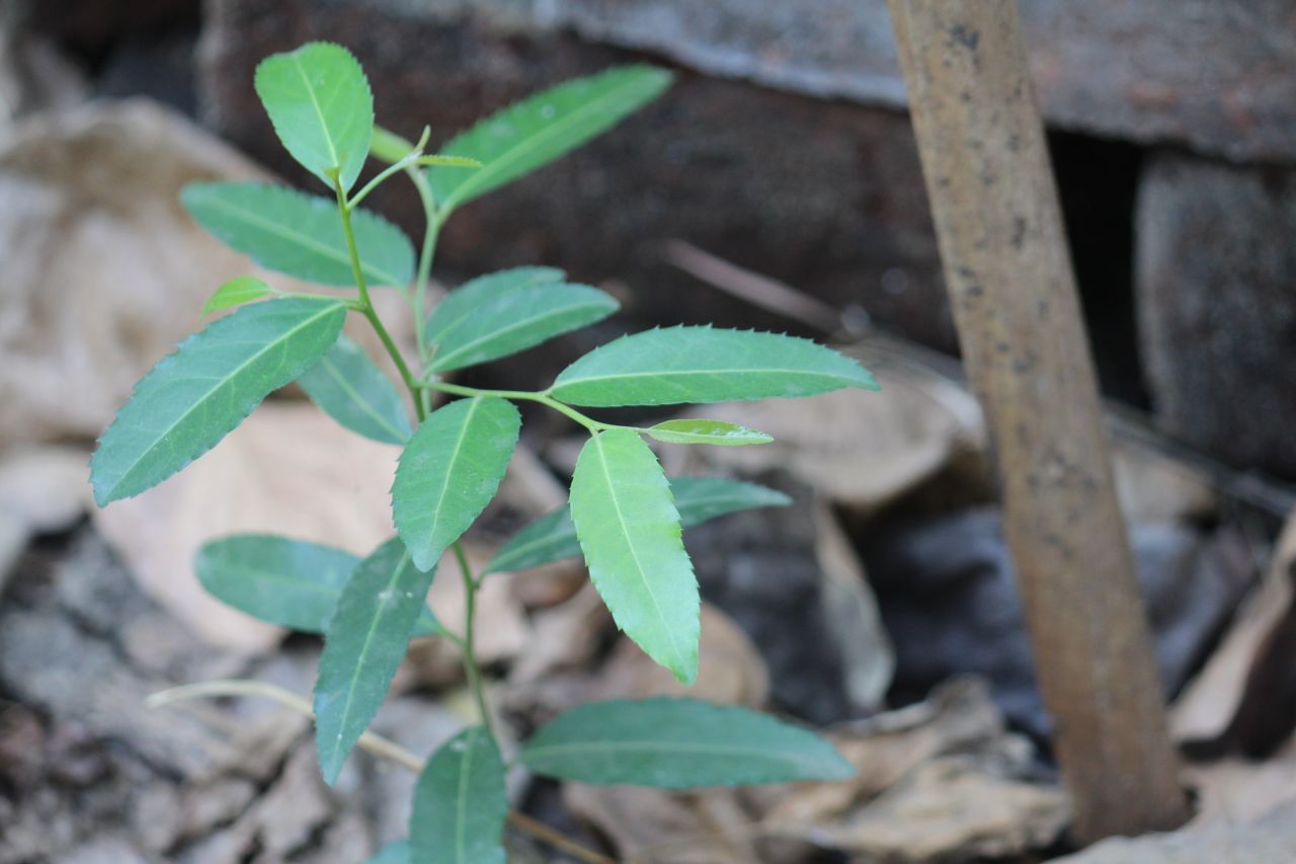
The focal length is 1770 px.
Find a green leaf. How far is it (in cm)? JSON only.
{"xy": [678, 744], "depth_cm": 31.9}
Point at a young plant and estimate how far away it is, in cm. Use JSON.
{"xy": [467, 445], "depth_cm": 26.2}
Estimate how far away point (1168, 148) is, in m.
0.41
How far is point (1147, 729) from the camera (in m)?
0.34
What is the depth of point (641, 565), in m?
0.25
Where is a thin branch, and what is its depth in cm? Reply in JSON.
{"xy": [366, 744], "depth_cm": 35.0}
